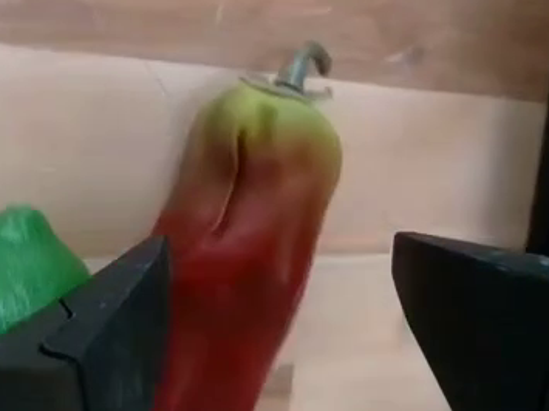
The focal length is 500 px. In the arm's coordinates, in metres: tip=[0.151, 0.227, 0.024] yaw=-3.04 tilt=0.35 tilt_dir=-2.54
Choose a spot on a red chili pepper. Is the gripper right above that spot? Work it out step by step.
Red chili pepper: pixel (257, 176)
Spot straight below the gripper: (271, 239)
Error right in the image ≈ -0.003 m
Error up in the image ≈ 0.015 m
Image right, in the arm's axes = (cos(yaw), sin(yaw)) = (cos(-3.04), sin(-3.04)) = (-0.995, -0.101)
Image up, in the arm's axes = (-sin(yaw), cos(yaw)) = (0.101, -0.995)
Move = error right * image right + error up * image up = -0.003 * (-0.995, -0.101) + 0.015 * (0.101, -0.995) = (0.005, -0.015) m
Target = tip + move = (0.151, 0.227) + (0.005, -0.015) = (0.156, 0.212) m
Distance to move = sqrt(0.005^2 + (-0.015)^2) = 0.016 m
Lined up (within 0.02 m)? 0.016 < 0.02, so yes
